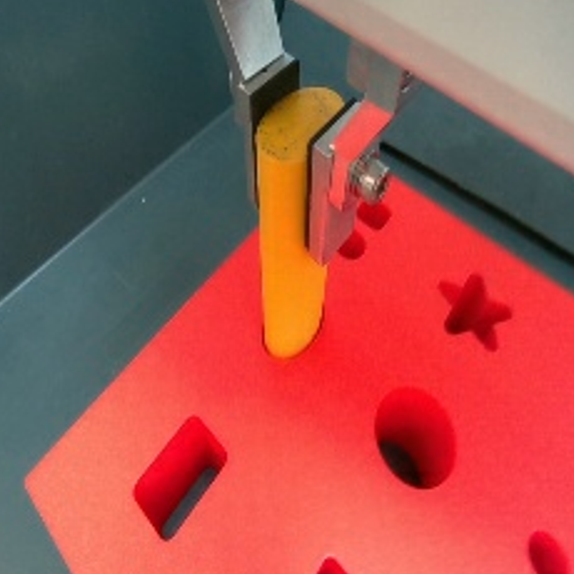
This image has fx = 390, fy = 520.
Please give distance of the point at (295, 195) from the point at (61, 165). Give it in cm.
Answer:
It comes to 21.8 cm.
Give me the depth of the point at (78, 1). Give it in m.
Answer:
Estimated at 0.252 m.
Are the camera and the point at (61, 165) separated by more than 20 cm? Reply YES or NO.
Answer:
YES
